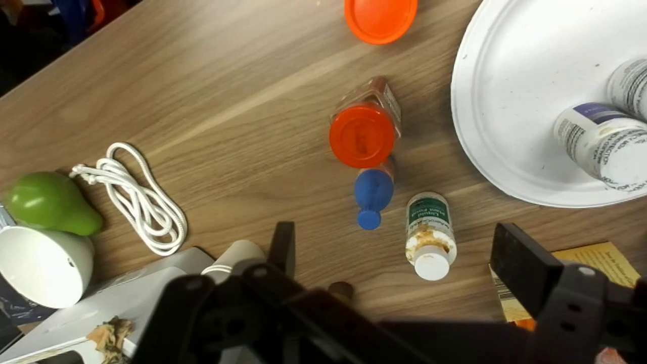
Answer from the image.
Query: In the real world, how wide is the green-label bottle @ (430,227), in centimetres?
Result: 3.9 cm.
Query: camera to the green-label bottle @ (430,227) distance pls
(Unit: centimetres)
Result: 30.7 cm.
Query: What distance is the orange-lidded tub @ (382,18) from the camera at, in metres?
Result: 0.265 m.
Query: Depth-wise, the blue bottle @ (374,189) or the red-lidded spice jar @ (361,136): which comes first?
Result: The red-lidded spice jar.
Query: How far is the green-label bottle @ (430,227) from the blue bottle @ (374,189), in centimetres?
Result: 5.9 cm.
